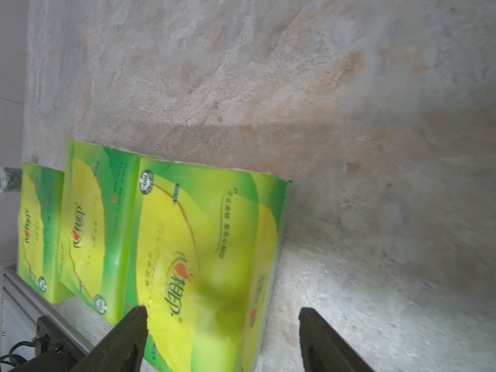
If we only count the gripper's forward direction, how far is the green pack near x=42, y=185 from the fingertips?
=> Roughly 145 mm.
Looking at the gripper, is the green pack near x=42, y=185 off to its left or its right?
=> Looks like left.
